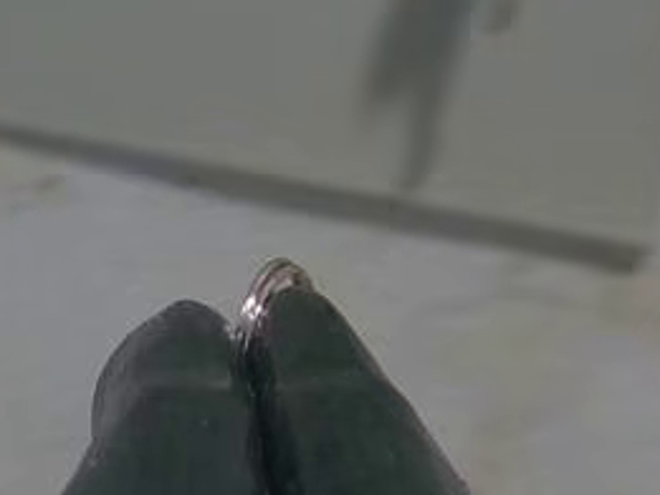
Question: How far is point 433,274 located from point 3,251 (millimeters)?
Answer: 164 millimeters

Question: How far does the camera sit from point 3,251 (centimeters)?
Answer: 38.8 centimeters

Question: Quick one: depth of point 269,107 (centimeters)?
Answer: 35.5 centimeters

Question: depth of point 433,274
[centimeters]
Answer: 35.9 centimeters

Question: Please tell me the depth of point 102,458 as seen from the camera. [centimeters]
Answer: 6.9 centimeters

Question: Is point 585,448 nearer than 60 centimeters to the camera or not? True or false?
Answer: True

